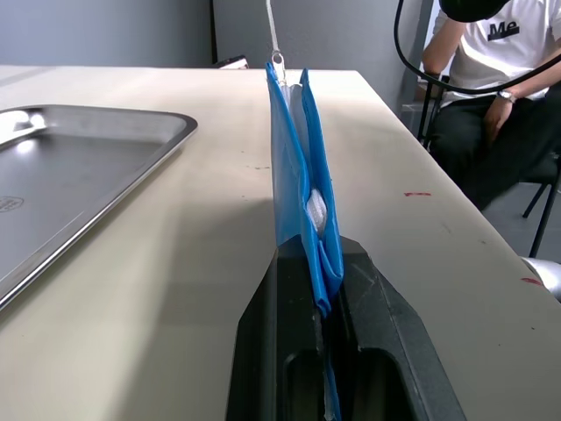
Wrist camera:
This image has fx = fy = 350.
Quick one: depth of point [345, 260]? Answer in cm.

In camera coordinates, point [345, 260] has a depth of 7 cm.

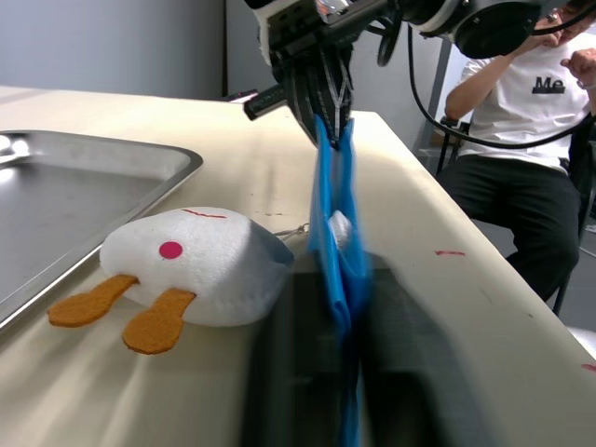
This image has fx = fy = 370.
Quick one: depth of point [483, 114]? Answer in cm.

In camera coordinates, point [483, 114] has a depth of 118 cm.

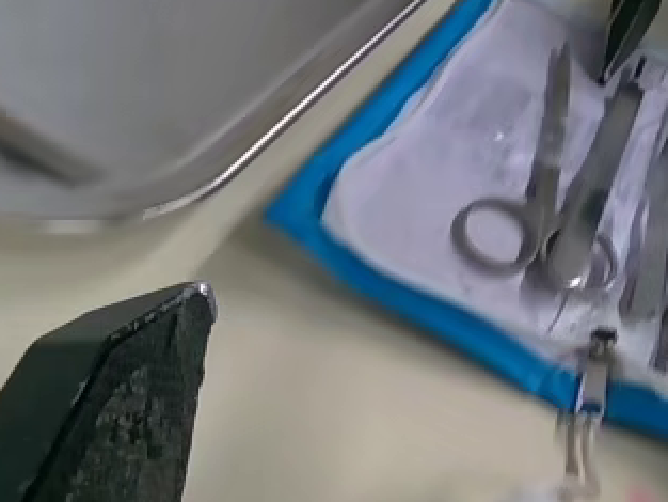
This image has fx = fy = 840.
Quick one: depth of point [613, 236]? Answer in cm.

In camera coordinates, point [613, 236] has a depth of 24 cm.

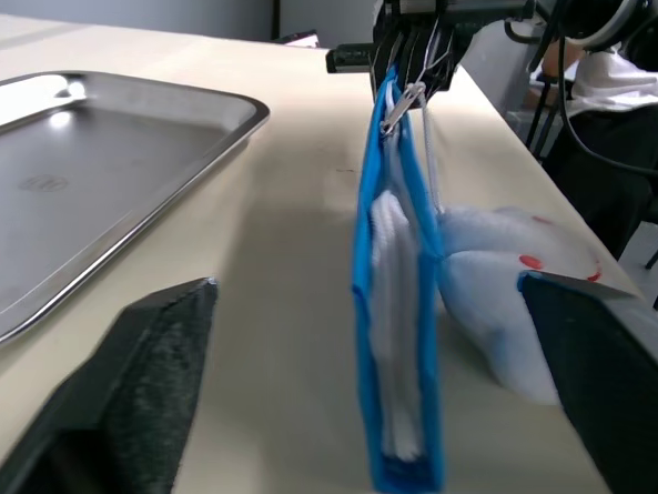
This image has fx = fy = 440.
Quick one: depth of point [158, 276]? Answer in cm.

In camera coordinates, point [158, 276] has a depth of 20 cm.

